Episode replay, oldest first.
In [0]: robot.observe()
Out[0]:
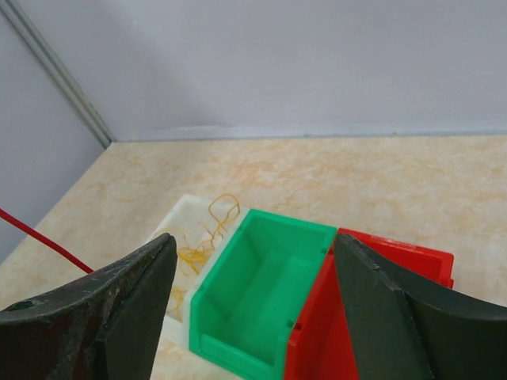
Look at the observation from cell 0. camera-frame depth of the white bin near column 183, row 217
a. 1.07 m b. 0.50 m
b
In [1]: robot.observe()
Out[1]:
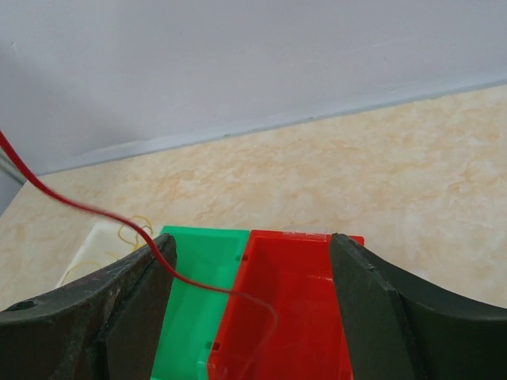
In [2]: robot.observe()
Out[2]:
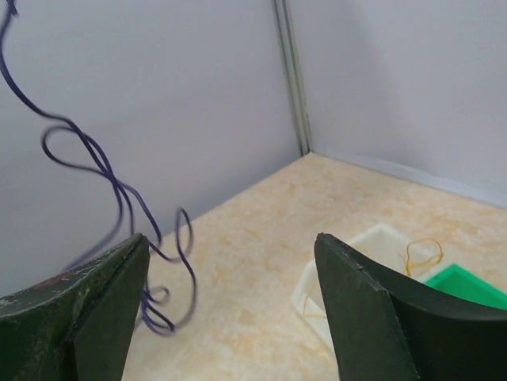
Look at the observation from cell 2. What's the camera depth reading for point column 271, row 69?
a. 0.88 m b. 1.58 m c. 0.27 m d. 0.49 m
a
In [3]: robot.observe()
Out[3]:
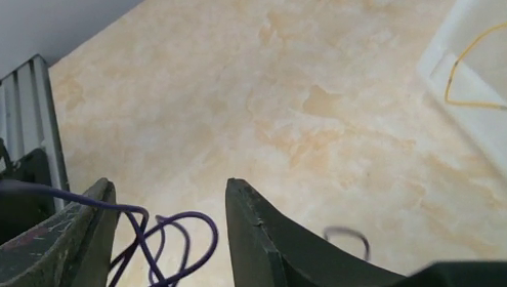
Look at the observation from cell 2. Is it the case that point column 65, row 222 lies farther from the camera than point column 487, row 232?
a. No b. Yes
b
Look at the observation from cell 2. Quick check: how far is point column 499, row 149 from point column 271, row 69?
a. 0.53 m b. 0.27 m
a
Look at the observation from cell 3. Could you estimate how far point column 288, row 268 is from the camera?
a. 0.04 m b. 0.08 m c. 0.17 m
b
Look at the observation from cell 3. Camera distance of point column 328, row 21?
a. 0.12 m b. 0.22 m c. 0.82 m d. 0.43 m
d
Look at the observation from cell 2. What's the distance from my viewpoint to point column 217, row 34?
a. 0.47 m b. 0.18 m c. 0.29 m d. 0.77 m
d
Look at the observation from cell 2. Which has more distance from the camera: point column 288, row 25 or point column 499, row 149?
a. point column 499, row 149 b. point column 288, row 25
b
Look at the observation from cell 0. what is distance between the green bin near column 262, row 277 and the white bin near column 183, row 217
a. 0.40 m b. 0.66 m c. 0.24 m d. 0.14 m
d
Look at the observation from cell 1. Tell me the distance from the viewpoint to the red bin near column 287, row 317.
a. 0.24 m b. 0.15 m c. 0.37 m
c
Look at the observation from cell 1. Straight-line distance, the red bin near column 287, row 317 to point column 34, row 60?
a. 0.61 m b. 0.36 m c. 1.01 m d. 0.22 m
a
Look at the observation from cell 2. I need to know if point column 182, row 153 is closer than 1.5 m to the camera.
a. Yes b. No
a
